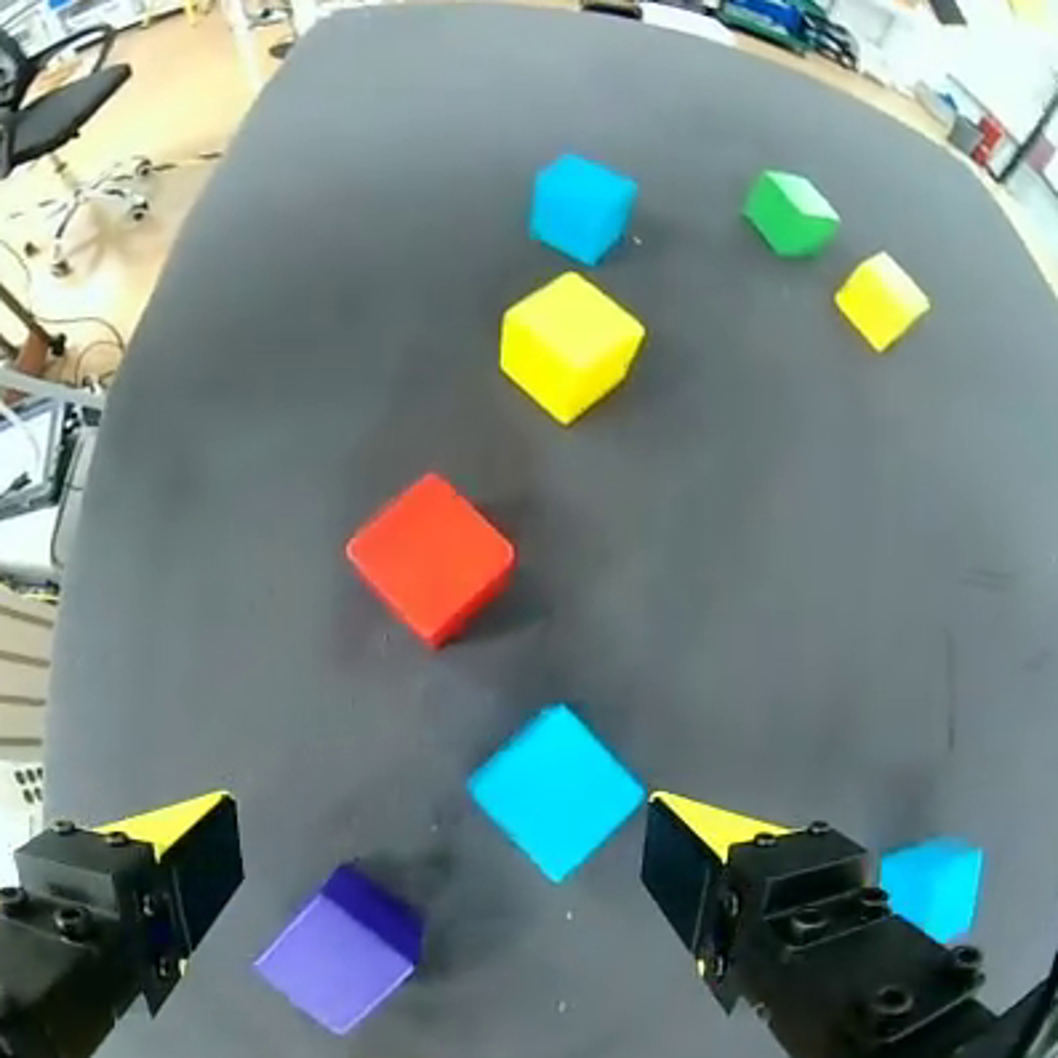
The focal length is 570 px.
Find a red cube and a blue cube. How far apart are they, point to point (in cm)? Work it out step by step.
Red cube: pixel (430, 552), depth ≈ 13.2 cm
Blue cube: pixel (552, 787), depth ≈ 12.1 cm
Gap in the image plane ≈ 6.0 cm
Depth gap = 13.2 - 12.1 = 1.1 cm
Total distance = sqrt(gap in the image plane^2 + depth gap^2) = sqrt(6.0^2 + 1.1^2) = 6.1 cm
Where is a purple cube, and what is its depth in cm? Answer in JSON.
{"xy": [337, 950], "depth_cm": 11.2}
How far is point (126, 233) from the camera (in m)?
1.12
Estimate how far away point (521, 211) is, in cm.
19.3
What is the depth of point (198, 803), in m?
0.10
